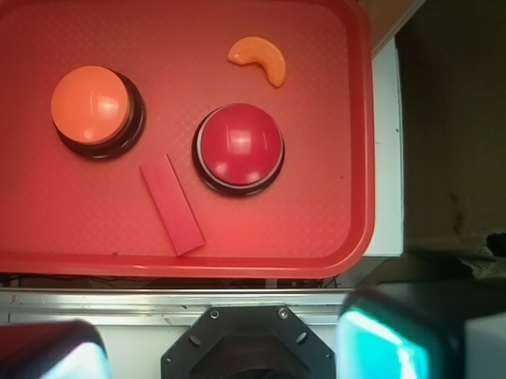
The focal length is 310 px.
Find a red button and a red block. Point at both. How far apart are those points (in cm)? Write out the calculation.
Red button: pixel (239, 147), depth ≈ 26.2 cm
Red block: pixel (171, 204), depth ≈ 28.2 cm
Gap across the image ≈ 7.8 cm
Depth gap = 28.2 − 26.2 = 2.0 cm
Total distance = √(gap across the image² + depth gap²) = √(7.8² + 2.0²) = 8.1 cm
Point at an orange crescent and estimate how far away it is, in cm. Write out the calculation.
Location: (259, 56)
Edges: (235, 43), (285, 71)
Size in the image = √((285 − 235)² + (71 − 43)²) = 57 px
True size ≈ 5.5 cm
Depth = focal length × true size / size in the image = 310 × 5.5 / 57 = 29.9 cm
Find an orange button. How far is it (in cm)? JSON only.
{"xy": [93, 105], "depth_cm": 25.8}
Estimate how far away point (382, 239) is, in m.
0.309
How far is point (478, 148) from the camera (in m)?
0.276
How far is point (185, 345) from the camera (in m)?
0.277
